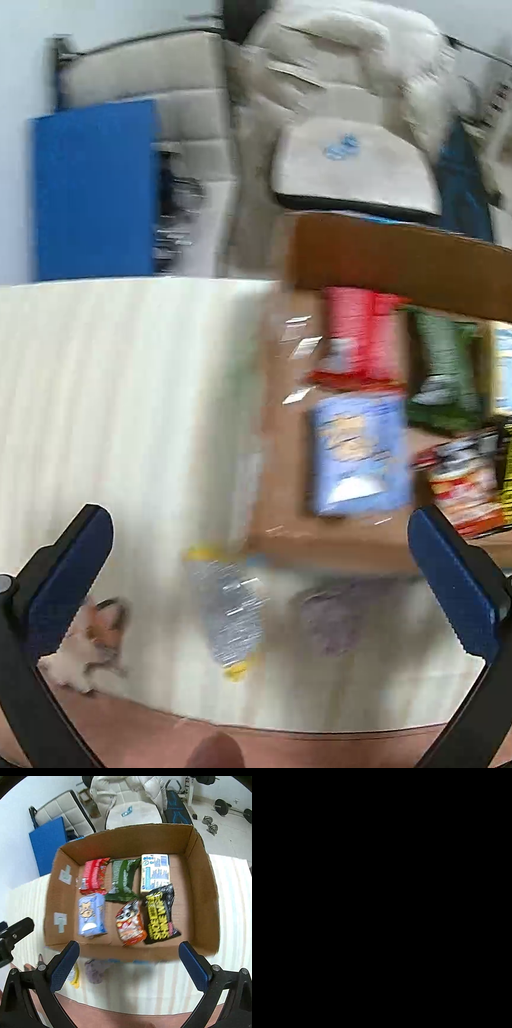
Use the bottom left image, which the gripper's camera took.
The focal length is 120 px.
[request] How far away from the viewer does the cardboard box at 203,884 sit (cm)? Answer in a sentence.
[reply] Seen from the camera, the cardboard box at 203,884 lies at a depth of 18.7 centimeters.
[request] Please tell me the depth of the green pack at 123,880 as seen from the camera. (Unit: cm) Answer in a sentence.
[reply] Looking through the camera, the green pack at 123,880 is about 24.5 centimeters away.
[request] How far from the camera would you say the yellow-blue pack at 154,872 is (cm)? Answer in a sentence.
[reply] The camera is separated from the yellow-blue pack at 154,872 by 23.2 centimeters.
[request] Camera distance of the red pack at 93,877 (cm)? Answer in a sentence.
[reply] By my estimate, the red pack at 93,877 is 27.3 centimeters from the camera.
